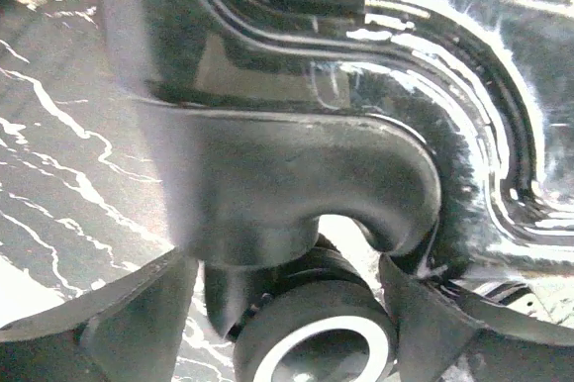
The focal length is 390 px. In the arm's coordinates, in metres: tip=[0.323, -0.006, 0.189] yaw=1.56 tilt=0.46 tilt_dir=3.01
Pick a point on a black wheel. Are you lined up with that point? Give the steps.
Black wheel: pixel (317, 349)
Spot straight below the gripper: (286, 257)
Offset right in the image ≈ 0.006 m
Offset up in the image ≈ -0.005 m
Image right, in the arm's axes = (cos(yaw), sin(yaw)) = (cos(1.56), sin(1.56)) = (0.011, 1.000)
Image up, in the arm's axes = (-sin(yaw), cos(yaw)) = (-1.000, 0.011)
Move = offset right × image right + offset up × image up = 0.006 × (0.011, 1.000) + (-0.005) × (-1.000, 0.011) = (0.005, 0.006) m
Target = tip + move = (0.323, -0.006) + (0.005, 0.006) = (0.328, 0.000) m
Length of the move = √(0.005² + 0.006²) = 0.008 m
Lined up (within 0.02 m)? 0.008 < 0.02, so yes
